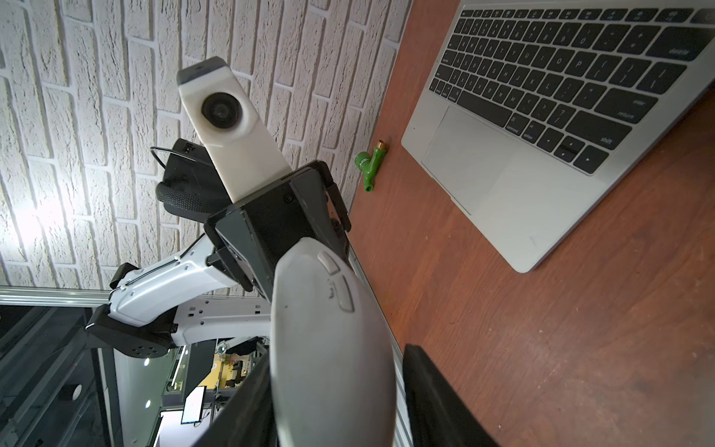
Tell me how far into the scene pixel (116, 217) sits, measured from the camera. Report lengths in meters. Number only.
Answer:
0.652
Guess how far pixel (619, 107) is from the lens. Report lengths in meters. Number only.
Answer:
0.181
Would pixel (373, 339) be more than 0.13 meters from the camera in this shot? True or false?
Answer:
False.
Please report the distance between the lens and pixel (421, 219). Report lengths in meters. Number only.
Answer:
0.390
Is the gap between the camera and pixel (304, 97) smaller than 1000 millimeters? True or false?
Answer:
True.
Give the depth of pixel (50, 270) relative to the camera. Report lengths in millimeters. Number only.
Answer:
684
